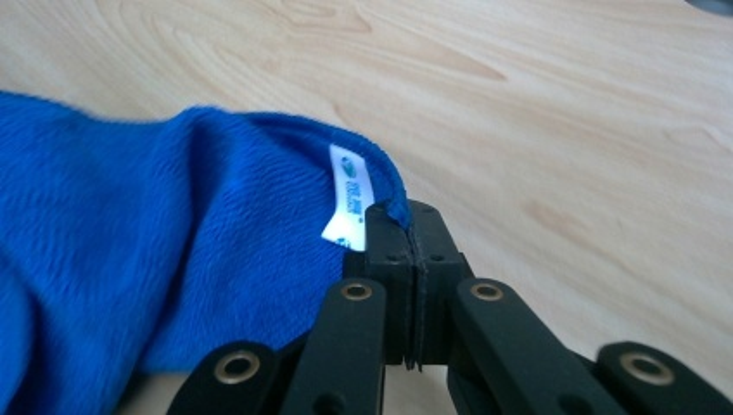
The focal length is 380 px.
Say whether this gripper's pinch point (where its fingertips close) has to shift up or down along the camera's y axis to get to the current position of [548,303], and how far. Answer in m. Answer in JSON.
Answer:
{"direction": "down", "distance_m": 0.022}

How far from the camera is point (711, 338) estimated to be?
108 millimetres

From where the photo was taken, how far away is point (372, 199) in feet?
0.376

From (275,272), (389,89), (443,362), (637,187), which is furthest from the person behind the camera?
(389,89)

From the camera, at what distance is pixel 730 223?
123 mm

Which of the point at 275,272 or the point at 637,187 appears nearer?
the point at 275,272

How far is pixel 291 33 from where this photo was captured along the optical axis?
19.6 cm

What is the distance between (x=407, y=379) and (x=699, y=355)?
0.274 feet

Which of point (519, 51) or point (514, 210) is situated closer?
point (514, 210)

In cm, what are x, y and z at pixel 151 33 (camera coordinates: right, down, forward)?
(-12.1, -9.9, 21.1)

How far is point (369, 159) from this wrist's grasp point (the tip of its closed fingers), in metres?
0.026

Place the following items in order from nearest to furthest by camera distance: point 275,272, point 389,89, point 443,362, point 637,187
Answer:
point 443,362, point 275,272, point 637,187, point 389,89

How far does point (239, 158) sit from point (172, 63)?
133 mm

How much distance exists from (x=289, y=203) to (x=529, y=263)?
8.1 centimetres

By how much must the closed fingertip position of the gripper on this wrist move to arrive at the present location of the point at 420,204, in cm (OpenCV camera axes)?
(0.7, -0.9, -0.4)

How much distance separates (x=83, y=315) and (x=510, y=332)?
11.6 cm

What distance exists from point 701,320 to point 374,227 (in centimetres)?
10.3

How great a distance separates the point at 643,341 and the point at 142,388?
0.146 m

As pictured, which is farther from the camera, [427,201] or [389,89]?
[389,89]

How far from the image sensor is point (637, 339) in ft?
0.361

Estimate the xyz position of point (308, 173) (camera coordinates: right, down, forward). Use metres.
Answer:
(-0.018, -0.011, 0.117)

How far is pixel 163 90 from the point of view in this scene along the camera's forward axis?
0.187 metres

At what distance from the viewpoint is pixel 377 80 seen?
0.173m

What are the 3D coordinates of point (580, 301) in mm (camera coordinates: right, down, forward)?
(68, 29, 117)

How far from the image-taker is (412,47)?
7.09 inches

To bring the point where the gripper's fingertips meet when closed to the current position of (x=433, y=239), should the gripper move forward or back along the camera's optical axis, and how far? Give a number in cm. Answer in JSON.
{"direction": "back", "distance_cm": 2.6}

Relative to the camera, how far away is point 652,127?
0.471 ft
